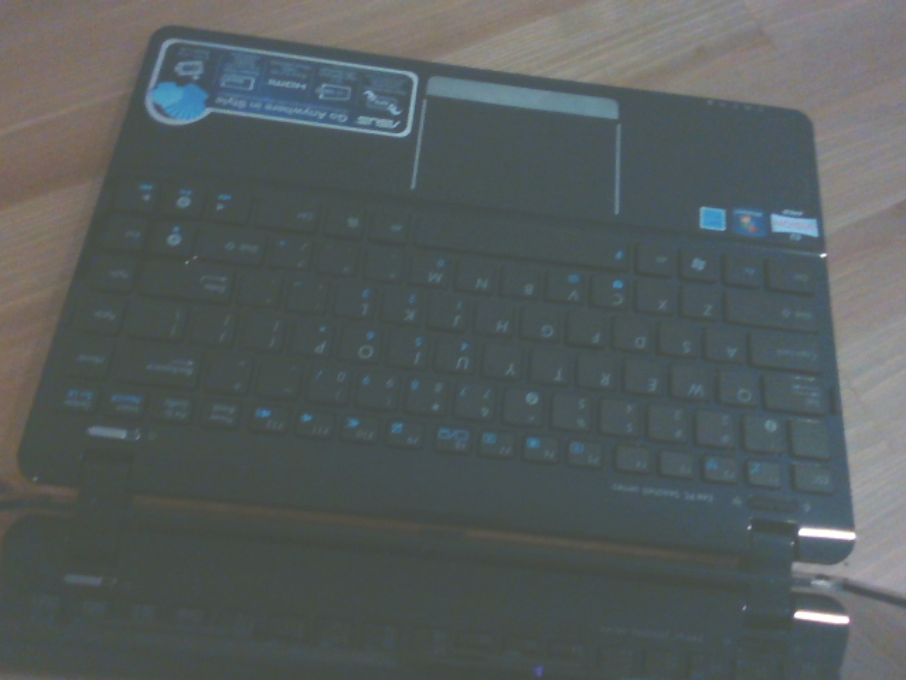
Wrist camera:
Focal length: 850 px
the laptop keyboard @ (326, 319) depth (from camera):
33 centimeters
